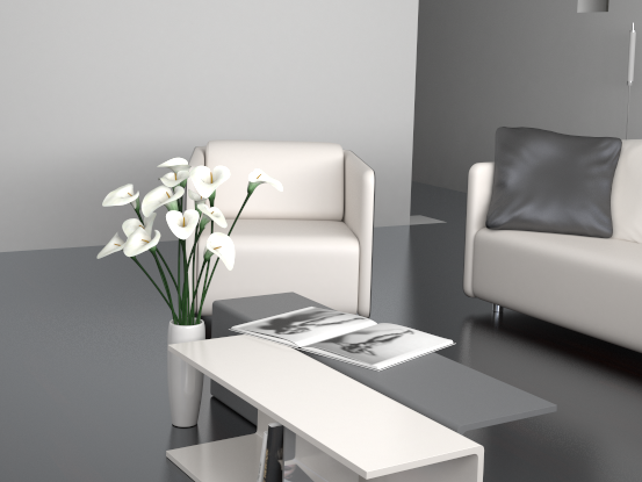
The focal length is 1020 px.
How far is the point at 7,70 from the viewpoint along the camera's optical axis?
17.8 feet

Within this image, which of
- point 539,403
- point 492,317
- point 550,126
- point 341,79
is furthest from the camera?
point 550,126

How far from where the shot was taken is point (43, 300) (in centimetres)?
457

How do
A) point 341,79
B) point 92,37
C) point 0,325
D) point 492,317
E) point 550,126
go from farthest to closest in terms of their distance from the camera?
point 550,126 > point 341,79 > point 92,37 > point 492,317 > point 0,325

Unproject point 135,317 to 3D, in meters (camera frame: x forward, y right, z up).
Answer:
(4.33, -0.77, -0.31)

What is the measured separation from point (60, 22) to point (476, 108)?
3.95m

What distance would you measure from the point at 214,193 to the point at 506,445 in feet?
3.69

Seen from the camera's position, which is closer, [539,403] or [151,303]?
[539,403]

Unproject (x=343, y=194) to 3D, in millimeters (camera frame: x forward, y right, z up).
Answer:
(4678, 102, 215)

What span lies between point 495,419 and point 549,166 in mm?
2333

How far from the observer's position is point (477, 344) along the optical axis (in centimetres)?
407

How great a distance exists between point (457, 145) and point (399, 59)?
217cm

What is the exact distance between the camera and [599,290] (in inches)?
154

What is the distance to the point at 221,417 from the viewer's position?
3.20 m

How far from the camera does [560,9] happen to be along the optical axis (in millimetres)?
7429

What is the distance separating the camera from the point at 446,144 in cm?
878

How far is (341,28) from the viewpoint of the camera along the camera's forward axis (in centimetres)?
635

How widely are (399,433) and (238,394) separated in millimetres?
448

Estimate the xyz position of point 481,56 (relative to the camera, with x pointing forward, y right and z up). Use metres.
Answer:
(8.28, 1.32, 1.52)

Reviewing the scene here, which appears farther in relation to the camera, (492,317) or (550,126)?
(550,126)

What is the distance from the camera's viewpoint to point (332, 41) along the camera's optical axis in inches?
250

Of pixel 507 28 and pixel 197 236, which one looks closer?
pixel 197 236

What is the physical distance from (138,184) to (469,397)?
3760 millimetres
